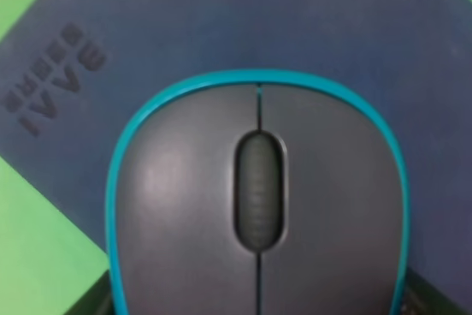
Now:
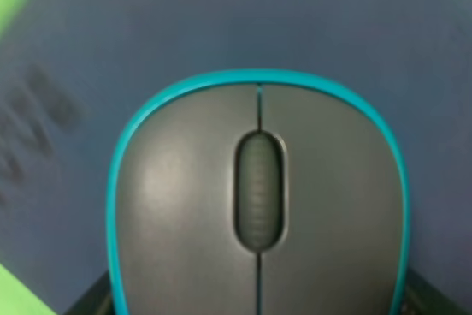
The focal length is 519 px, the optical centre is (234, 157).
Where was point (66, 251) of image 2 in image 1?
[91, 179]
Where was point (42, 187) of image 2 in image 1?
[72, 124]
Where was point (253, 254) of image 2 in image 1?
moved
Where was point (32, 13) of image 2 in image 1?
out of view
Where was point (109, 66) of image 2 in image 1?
[131, 21]
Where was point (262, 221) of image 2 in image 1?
moved
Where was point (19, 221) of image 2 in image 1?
[52, 152]
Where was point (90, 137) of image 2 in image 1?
[113, 81]
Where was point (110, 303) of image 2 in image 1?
on the gripper
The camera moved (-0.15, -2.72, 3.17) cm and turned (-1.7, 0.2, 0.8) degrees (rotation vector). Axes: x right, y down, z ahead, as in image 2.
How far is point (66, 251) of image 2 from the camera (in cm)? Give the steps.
In image 1: (91, 179)
Lens distortion: small
Without the rotation = (91, 179) rotated by (1.7, -0.2, -0.8) degrees = (89, 166)
Parallax in y = 166 - 251 = -85 px
Pixels from centre = 166 - 157 = 9 px
Depth = (focal length · move down - pixels from centre · move ahead) / parallax = (519 · (-2.72) - 9 · 3.17) / (-85) = (-1411.68 - 28.53) / (-85) = -1440.21 / (-85) = 16.9 cm
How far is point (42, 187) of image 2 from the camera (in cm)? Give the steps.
In image 1: (72, 124)
Lens distortion: small
Without the rotation = (72, 124) rotated by (1.7, -0.2, -0.8) degrees = (69, 111)
Parallax in y = 111 - 187 = -76 px
Pixels from centre = 111 - 157 = -46 px
Depth = (focal length · move down - pixels from centre · move ahead) / parallax = (519 · (-2.72) - (-46) · 3.17) / (-76) = (-1411.68 - (-145.82)) / (-76) = -1265.86 / (-76) = 16.7 cm
